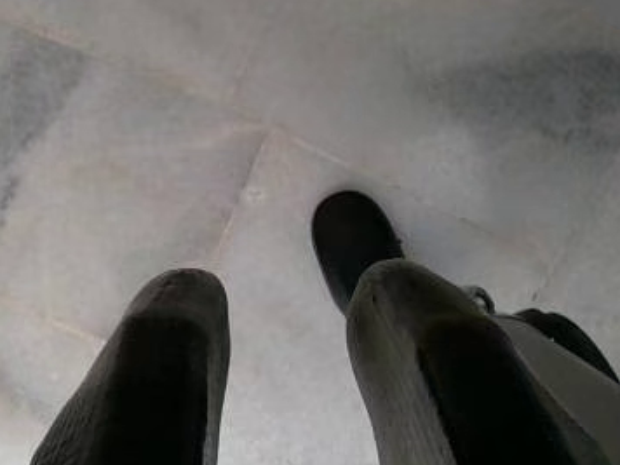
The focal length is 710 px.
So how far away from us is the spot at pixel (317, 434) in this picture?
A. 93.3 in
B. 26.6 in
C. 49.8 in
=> B.
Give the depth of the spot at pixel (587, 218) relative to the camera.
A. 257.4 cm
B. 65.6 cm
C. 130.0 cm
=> B.
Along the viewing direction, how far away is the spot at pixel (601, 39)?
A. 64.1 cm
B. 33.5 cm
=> A.
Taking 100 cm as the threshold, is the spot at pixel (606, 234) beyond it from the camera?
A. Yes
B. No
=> B.
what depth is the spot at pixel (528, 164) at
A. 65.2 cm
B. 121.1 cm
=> A.
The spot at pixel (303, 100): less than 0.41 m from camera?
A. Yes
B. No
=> B.
